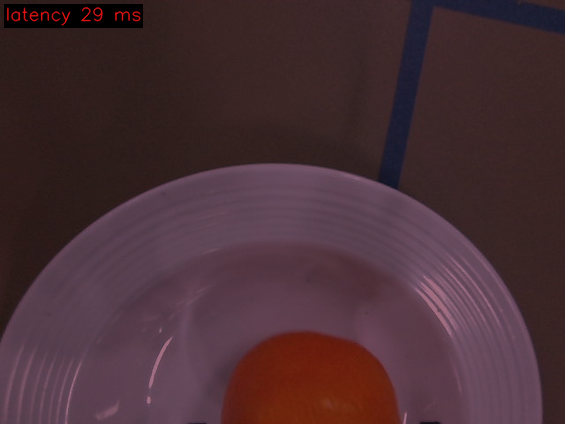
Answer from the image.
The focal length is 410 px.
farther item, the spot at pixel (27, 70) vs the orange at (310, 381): the spot at pixel (27, 70)
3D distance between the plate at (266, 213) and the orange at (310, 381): 0.062 m
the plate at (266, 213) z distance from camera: 0.152 m
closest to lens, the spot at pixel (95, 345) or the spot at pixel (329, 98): the spot at pixel (95, 345)
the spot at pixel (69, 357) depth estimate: 0.154 m
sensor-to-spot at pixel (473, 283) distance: 0.160 m
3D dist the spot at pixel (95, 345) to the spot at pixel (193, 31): 0.134 m
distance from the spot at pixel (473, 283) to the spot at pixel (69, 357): 0.157 m
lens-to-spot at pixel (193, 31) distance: 0.175 m
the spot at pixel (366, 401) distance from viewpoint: 0.145 m
